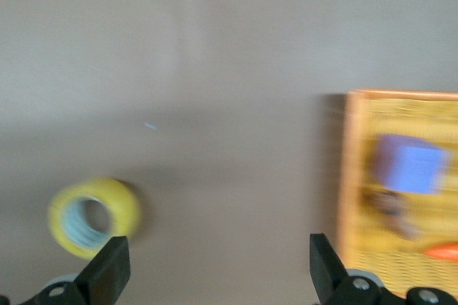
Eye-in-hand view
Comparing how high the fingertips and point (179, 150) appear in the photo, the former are lower.
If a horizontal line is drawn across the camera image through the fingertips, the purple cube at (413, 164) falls above it.
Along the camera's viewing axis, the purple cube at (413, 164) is 39cm out.
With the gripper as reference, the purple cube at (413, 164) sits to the right.
